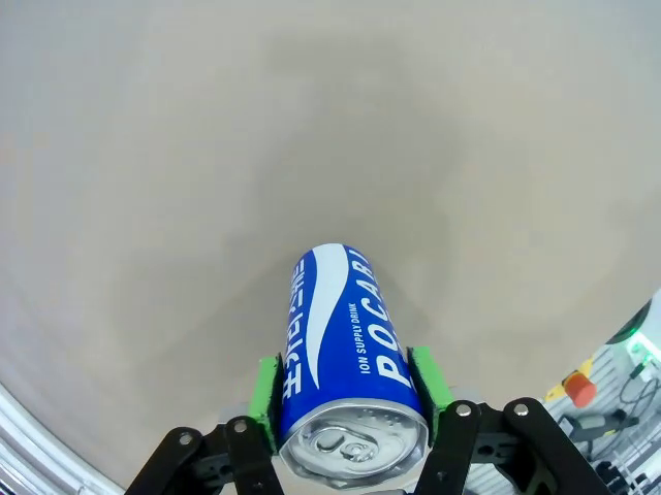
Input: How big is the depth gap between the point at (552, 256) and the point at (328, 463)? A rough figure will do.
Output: Approximately 150 millimetres.
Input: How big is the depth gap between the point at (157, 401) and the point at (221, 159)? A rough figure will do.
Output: Approximately 62 millimetres.
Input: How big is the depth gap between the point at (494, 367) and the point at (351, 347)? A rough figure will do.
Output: Approximately 170 millimetres.
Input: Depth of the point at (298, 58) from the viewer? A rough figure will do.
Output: It's roughly 200 millimetres from the lens.
